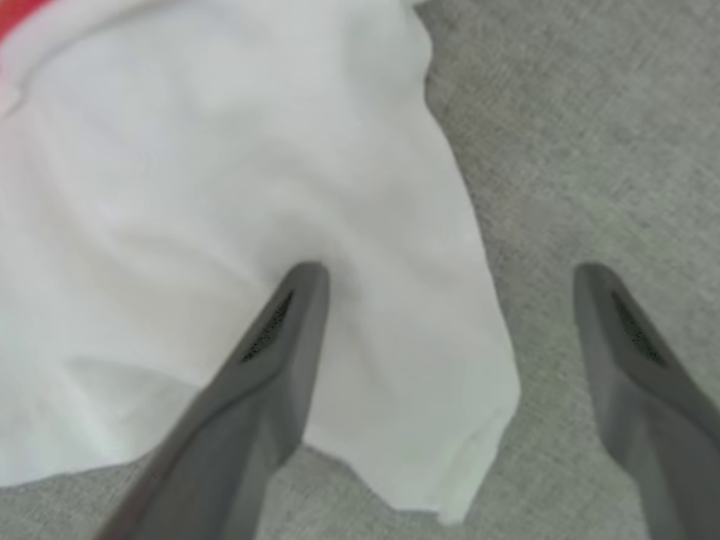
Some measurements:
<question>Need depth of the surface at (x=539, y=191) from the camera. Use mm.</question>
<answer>122</answer>
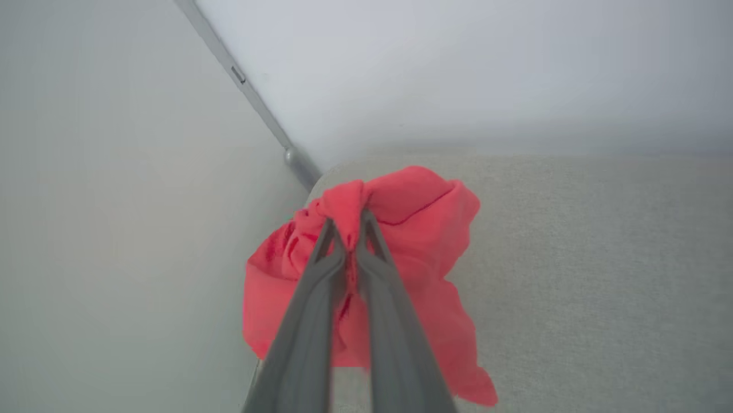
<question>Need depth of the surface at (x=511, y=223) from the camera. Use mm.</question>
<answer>356</answer>
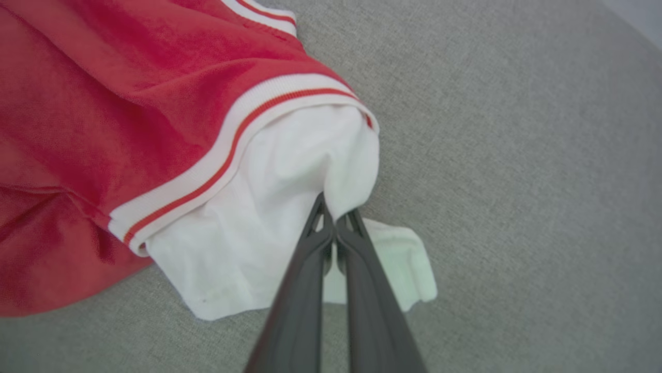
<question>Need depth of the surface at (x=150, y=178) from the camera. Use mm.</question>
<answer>123</answer>
